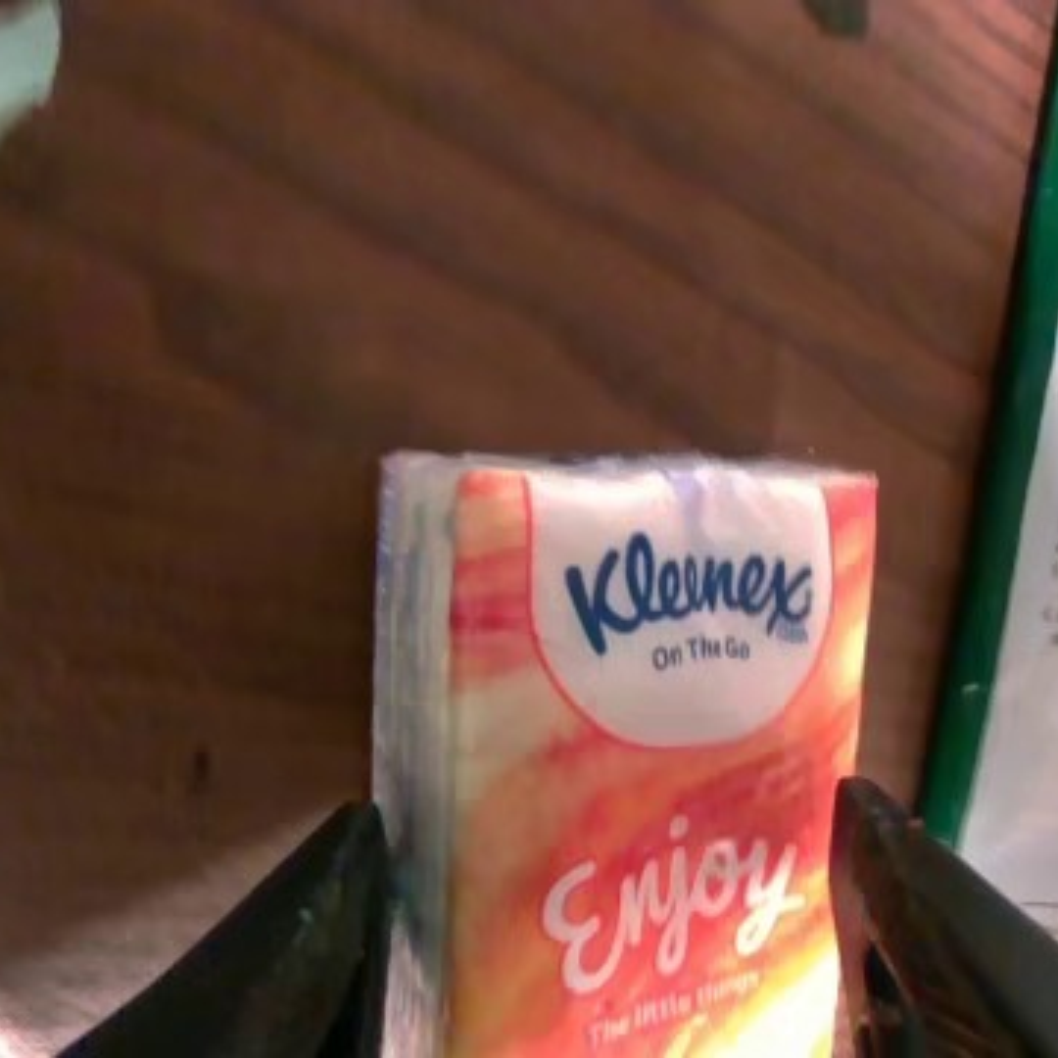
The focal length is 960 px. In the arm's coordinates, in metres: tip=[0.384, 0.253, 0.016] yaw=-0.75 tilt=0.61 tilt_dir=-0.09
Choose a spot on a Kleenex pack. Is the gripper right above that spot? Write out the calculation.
Kleenex pack: at (642, 648)
Going straight down, the gripper lands at: (585, 874)
Gap right in the image ≈ 0.001 m
Gap up in the image ≈ 0.024 m
Image right, in the arm's axes = (cos(yaw), sin(yaw)) = (cos(-0.75), sin(-0.75)) = (0.732, -0.682)
Image up, in the arm's axes = (-sin(yaw), cos(yaw)) = (0.682, 0.732)
Move = gap right × image right + gap up × image up = 0.001 × (0.732, -0.682) + 0.024 × (0.682, 0.732) = (0.017, 0.017) m
Goal = tip + move = (0.384, 0.253) + (0.017, 0.017) = (0.401, 0.270) m
Distance to move = √(0.017² + 0.017²) = 0.024 m
Lined up (within 0.02 m)? 0.024 ≥ 0.02, so no
